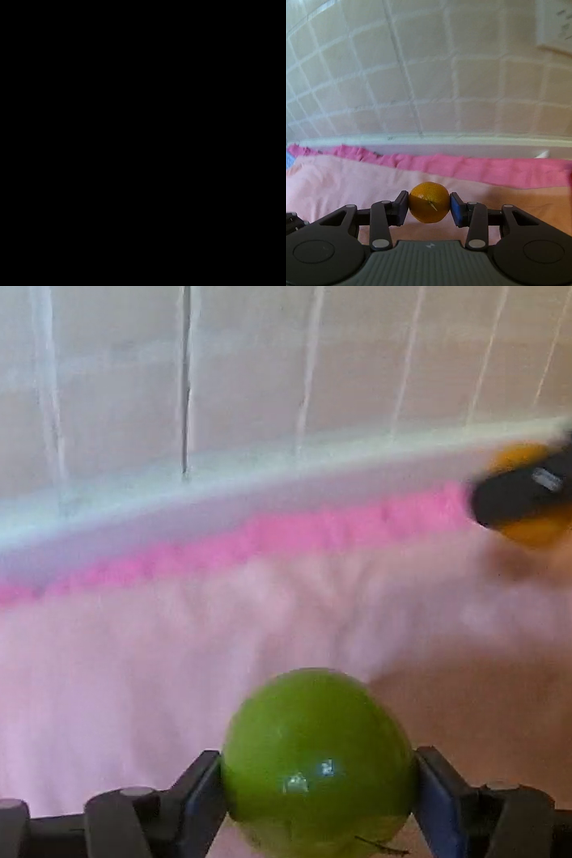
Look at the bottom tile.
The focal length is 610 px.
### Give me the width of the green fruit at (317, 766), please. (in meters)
about 0.047 meters

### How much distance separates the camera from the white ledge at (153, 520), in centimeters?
about 35.0 centimeters

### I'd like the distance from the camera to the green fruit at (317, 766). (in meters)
about 0.125 meters

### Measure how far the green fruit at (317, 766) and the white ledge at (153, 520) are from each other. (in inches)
about 10.2 inches

